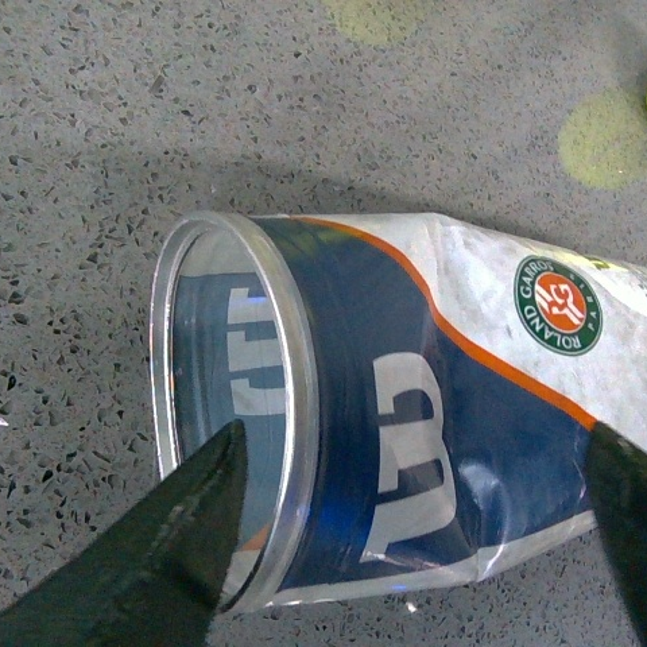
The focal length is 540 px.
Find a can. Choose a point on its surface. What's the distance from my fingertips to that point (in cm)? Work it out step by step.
Where the fingertips would meet: at (408, 445), depth ≈ 10.2 cm
Can: at (421, 367), depth ≈ 11.1 cm
Forward = object depth − fingertip depth = 11.1 − 10.2 = 0.9 cm
Right of the fingertips ≈ 0.3 cm
Down from the fingertips ≈ -1.4 cm
Total distance = √(forward² + right² + down²) = √(0.9² + 0.3² + (-1.4)²) = 1.7 cm
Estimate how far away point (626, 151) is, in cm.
30.3
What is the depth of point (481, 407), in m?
0.12
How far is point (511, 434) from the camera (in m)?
0.12
